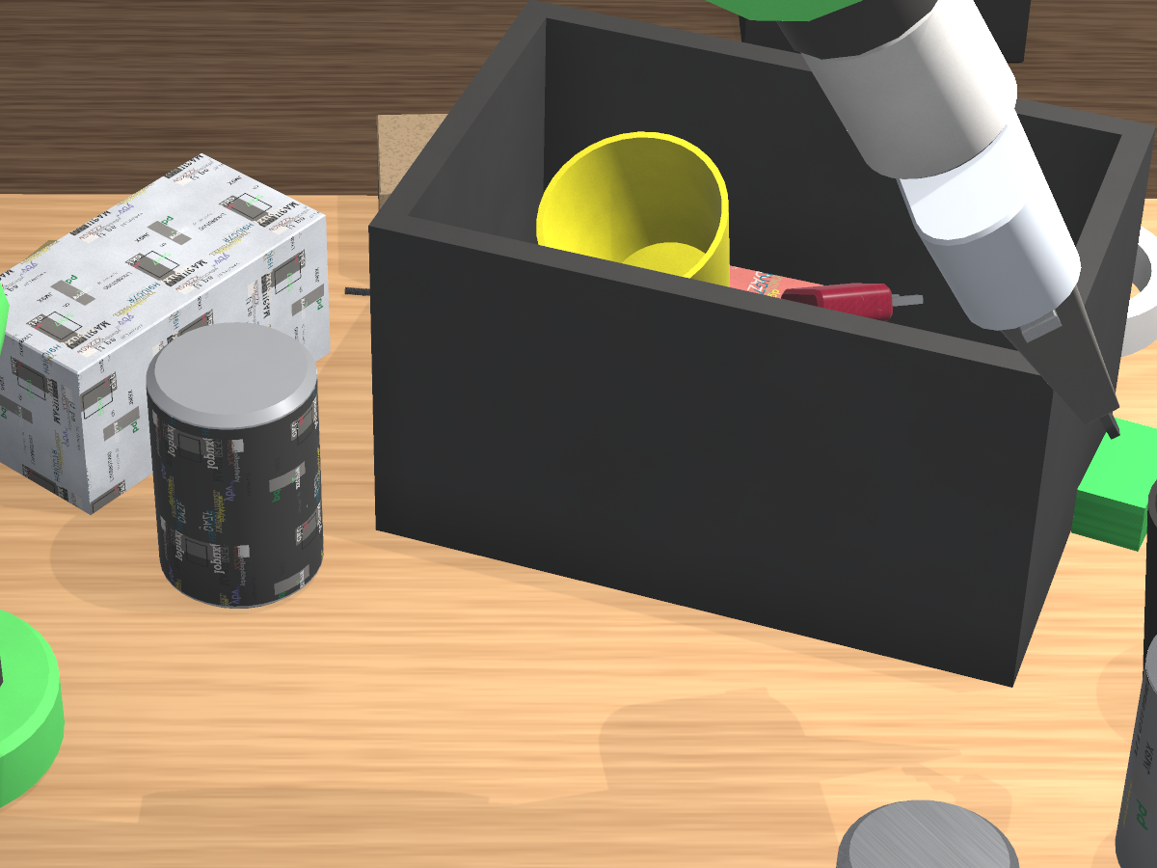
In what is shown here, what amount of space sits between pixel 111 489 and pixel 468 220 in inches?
8.15

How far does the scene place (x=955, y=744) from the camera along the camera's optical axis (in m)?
1.418

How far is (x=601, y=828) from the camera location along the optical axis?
1374 millimetres

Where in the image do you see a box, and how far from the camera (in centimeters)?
[137, 307], 151.3 centimeters

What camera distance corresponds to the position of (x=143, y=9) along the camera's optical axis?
304.0 cm

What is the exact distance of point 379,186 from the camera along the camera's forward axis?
1636 mm

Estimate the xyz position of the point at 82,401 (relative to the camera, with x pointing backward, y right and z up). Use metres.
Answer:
(-1.485, -0.222, 0.014)

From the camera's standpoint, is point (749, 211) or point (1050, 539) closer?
point (1050, 539)

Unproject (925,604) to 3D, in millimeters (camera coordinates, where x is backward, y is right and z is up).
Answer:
(-1435, 150, -74)

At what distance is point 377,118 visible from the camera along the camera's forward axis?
1.684m

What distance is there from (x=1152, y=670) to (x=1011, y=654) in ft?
0.469

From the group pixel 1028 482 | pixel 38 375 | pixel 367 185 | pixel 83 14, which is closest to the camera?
pixel 1028 482

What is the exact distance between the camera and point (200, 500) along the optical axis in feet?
4.710

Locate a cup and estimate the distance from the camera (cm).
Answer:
(641, 206), 151.9 cm

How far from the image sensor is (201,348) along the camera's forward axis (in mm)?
1445

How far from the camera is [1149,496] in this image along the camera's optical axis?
1.385 m

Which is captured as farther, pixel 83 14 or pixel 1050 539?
pixel 83 14

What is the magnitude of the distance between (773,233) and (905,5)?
472 mm

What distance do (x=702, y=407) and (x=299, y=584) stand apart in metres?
0.205
